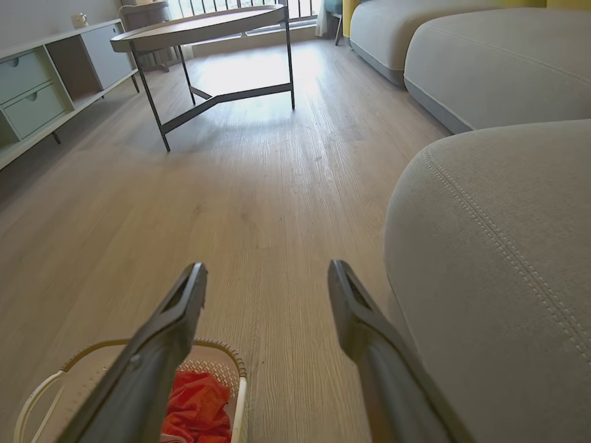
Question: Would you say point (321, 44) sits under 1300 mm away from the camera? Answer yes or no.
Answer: No.

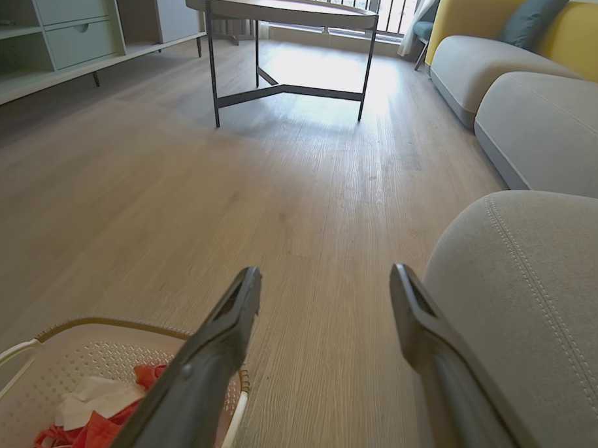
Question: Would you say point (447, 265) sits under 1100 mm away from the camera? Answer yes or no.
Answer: Yes.

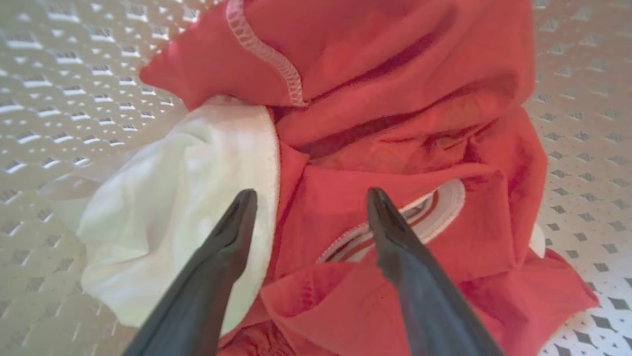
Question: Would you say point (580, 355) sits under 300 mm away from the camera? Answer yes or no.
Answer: Yes.

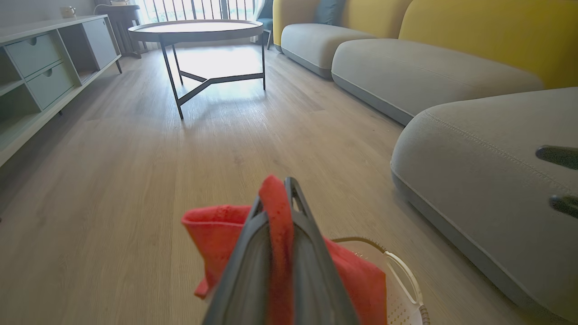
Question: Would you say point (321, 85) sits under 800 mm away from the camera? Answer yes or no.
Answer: No.

